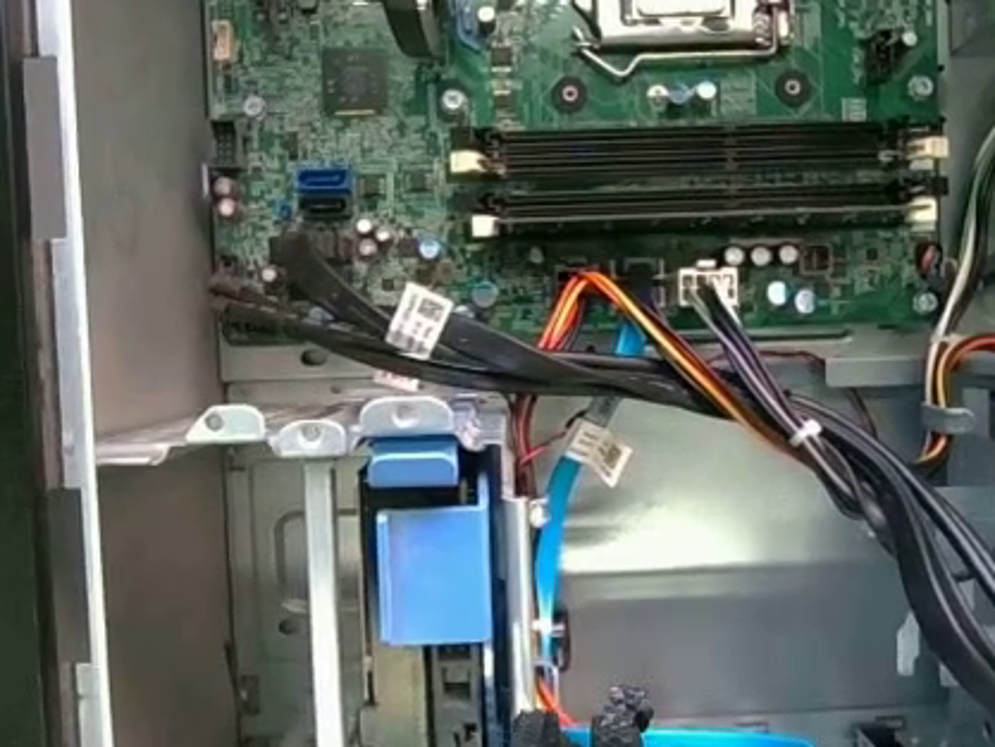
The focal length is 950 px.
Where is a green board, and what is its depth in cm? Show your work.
Location: (316, 84)
Edge pixels: (210, 68), (933, 61)
Size in pixels = sqrt((933 - 210)^2 + (68 - 61)^2) = 723 px
True size ≈ 24.3 cm
Depth = focal length * true size / size in pixels = 950 * 24.3 / 723 = 31.9 cm
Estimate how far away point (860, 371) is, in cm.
32.8
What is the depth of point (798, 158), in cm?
31.2
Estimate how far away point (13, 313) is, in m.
0.161
